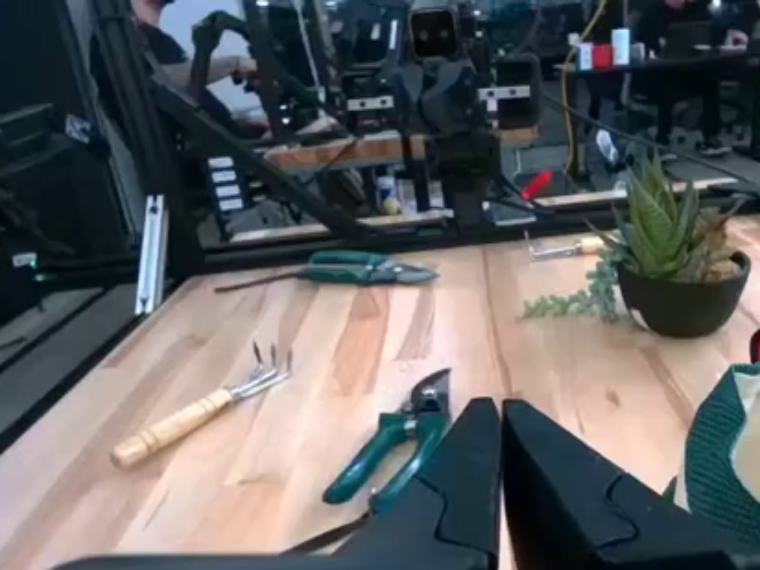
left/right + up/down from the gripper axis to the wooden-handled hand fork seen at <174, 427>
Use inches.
8.3 left; 6.2 down
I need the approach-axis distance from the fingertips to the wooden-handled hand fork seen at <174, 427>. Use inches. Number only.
11.0
